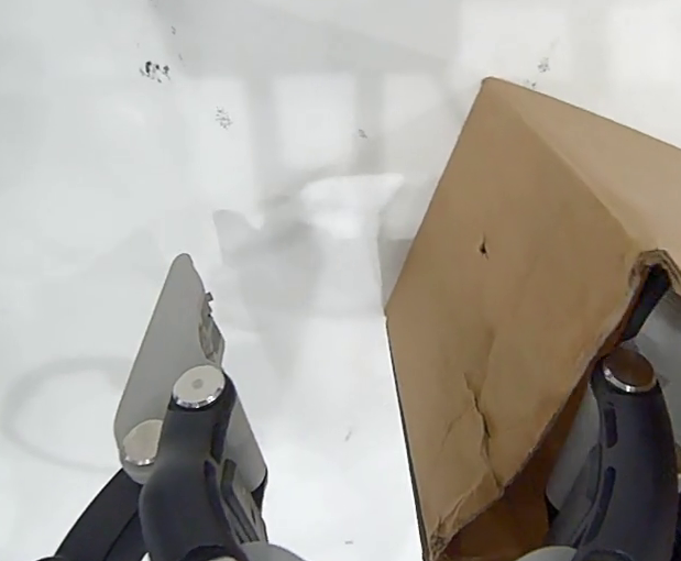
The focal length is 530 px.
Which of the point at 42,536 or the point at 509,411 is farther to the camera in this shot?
the point at 42,536

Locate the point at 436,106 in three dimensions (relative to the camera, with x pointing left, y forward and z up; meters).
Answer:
(-0.023, 0.132, 0.045)

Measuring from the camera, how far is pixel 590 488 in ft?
0.226

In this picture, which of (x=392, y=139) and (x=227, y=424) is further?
(x=392, y=139)

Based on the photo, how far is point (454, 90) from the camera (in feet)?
0.424

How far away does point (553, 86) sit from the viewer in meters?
0.128

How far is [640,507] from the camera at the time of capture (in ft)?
0.207

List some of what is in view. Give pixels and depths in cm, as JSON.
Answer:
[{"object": "carton", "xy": [530, 205], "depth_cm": 9.2}]

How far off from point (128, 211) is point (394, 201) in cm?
7.0

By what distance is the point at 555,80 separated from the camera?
127 millimetres

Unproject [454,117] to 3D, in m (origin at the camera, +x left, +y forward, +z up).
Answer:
(-0.028, 0.134, 0.043)

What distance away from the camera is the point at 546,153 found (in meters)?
0.091

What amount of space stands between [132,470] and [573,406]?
2.68 inches

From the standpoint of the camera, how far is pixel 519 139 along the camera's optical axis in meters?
0.103

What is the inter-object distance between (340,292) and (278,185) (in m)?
0.041

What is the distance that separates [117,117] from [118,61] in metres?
0.014

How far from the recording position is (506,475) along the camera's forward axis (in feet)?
0.279

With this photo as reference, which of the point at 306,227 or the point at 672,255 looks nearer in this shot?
the point at 672,255
